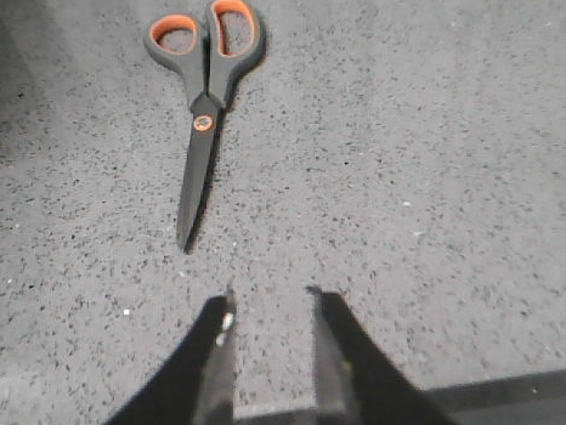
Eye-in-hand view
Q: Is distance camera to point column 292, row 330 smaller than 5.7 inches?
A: no
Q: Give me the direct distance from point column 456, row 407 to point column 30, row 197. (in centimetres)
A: Just about 24.3 centimetres.
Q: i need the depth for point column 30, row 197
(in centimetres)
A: About 33.0 centimetres from the camera.
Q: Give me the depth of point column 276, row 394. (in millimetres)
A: Somewhere near 256 millimetres.
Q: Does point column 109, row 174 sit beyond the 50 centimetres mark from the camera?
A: no
